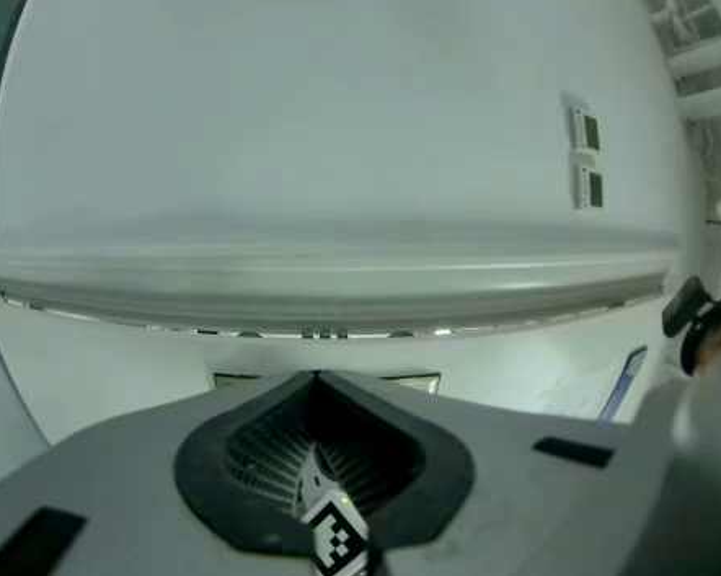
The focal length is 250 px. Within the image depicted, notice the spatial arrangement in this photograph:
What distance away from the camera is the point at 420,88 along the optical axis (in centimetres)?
28.3

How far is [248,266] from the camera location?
0.298 metres

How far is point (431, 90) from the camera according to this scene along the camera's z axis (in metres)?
0.286

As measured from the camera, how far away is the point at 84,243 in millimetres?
249

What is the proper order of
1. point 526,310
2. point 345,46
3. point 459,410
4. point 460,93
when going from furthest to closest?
point 526,310 → point 460,93 → point 345,46 → point 459,410

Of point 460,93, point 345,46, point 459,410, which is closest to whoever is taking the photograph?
point 459,410

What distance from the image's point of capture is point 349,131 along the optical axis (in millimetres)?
286

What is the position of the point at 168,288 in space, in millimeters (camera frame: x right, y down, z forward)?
(-274, 8, 290)

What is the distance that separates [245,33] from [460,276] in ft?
1.561

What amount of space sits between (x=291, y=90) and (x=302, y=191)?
145 millimetres

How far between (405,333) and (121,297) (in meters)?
0.443

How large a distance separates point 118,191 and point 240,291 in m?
0.261

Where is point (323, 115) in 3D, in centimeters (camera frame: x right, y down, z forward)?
(-4.1, -22.8, 27.3)

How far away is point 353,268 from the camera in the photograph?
1.053ft

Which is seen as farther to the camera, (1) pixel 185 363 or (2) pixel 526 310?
(2) pixel 526 310

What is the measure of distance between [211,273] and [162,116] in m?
0.252

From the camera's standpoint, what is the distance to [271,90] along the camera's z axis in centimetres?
25.0

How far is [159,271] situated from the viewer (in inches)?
11.01

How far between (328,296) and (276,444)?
0.822 feet

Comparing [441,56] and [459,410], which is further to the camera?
[441,56]

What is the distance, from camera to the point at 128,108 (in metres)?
0.208

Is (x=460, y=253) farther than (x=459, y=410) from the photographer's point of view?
Yes

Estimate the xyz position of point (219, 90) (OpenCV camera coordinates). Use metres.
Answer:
(-0.186, -0.273, 0.235)
